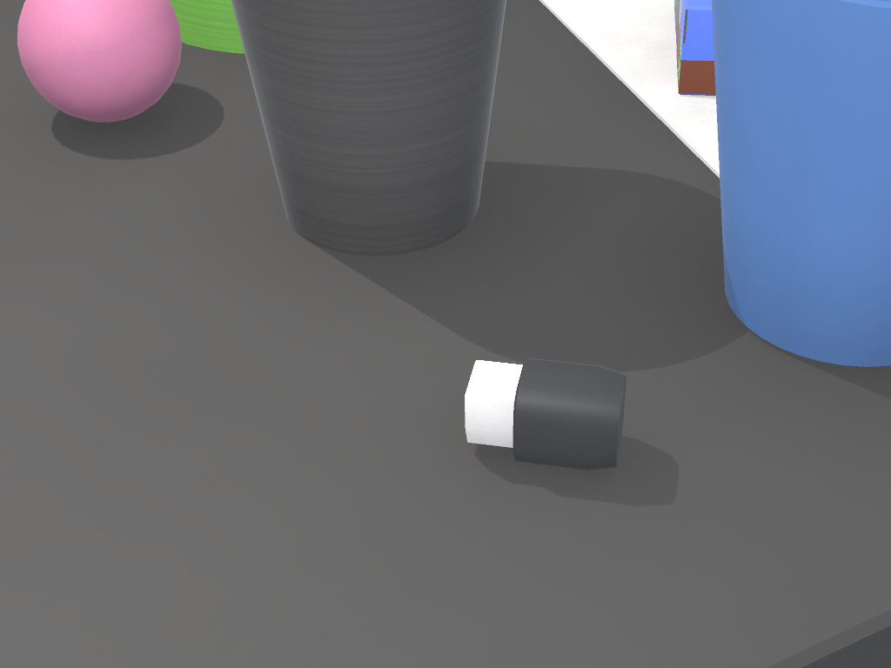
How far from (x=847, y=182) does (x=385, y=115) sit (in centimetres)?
11.4

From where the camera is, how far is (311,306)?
35.8 centimetres

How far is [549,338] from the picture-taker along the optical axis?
34.4 cm

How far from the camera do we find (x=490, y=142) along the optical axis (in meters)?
0.425

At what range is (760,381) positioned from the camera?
329mm

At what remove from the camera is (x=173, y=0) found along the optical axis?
47.9 centimetres

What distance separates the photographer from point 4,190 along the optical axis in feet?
1.339

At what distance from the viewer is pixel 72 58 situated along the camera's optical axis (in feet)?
1.341

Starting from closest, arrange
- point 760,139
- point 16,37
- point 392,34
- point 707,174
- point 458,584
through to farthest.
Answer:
1. point 458,584
2. point 760,139
3. point 392,34
4. point 707,174
5. point 16,37

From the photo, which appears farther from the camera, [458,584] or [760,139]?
[760,139]

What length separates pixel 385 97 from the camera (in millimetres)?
341

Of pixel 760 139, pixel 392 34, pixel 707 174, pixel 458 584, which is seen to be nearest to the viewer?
pixel 458 584

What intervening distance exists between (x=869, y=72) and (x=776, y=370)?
83 millimetres

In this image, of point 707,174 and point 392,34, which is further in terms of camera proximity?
point 707,174

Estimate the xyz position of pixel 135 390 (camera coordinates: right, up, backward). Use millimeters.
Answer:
(-74, -14, -331)

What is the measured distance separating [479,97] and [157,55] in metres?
0.115

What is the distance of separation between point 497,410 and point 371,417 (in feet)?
0.118

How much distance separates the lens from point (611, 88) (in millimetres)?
452

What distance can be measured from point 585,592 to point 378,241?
13.1cm

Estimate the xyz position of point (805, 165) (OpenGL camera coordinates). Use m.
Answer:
(0.077, 0.036, -0.298)

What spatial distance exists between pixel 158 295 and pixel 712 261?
147 millimetres

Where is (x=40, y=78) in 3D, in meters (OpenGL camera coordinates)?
(-0.122, 0.077, -0.417)

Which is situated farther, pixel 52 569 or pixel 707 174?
pixel 707 174
